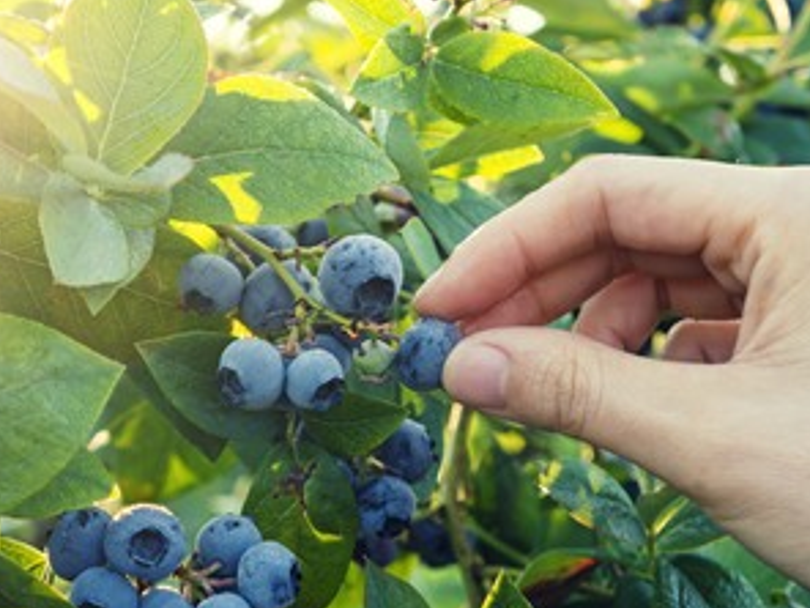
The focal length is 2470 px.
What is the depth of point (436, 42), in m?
0.524
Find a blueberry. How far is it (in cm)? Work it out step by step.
Pixel: (362, 277)
Endpoints: (335, 242), (392, 313)
Size in the image = √((392 − 335)² + (313 − 242)²) = 91 px
True size ≈ 1.8 cm
Distance = focal length × true size ÷ size in the image = 2470 × 1.8 ÷ 91 = 48.9 cm
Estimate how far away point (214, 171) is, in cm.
46.9
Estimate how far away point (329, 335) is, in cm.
49.8
